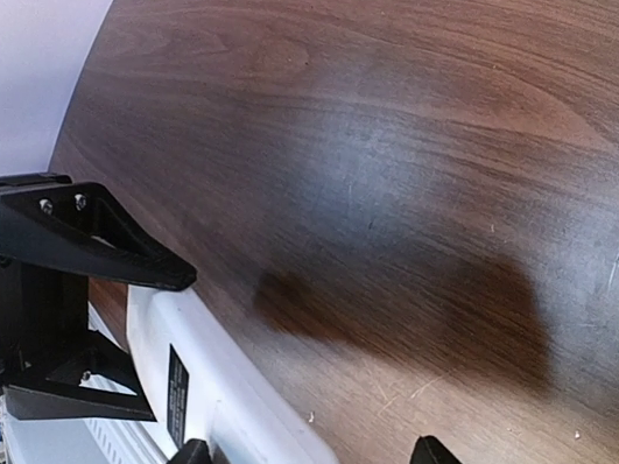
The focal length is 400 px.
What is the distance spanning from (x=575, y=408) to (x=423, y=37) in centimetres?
19.5

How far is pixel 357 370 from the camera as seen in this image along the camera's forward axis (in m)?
0.189

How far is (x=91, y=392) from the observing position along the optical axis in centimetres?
13.7

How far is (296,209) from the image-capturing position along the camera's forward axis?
8.81 inches

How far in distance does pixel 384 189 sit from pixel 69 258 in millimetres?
144

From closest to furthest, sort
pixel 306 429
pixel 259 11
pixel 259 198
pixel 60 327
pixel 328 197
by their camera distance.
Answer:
pixel 306 429 → pixel 60 327 → pixel 328 197 → pixel 259 198 → pixel 259 11

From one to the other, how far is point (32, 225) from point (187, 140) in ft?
0.638

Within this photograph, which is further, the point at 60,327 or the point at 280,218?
the point at 280,218

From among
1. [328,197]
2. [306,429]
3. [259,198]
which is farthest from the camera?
[259,198]

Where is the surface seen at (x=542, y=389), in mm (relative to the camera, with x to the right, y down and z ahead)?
(99, 66, 138)

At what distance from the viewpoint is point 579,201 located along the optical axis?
0.140 m

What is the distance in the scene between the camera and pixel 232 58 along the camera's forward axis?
0.909 ft

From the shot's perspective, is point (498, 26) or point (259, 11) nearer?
point (498, 26)

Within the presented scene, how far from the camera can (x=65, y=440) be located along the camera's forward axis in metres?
0.387

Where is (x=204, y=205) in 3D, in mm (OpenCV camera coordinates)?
(-73, -19, 270)

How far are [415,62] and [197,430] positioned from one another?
0.194 m

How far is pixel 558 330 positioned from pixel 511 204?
5.8cm

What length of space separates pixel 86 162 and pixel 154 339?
0.374 meters

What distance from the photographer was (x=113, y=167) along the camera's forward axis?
0.364 m

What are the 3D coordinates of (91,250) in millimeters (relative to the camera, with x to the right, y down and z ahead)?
(-74, 6, 120)

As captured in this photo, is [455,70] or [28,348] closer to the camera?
[28,348]

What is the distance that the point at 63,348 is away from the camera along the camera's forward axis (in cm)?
16.3

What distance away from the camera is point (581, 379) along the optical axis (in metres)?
0.129
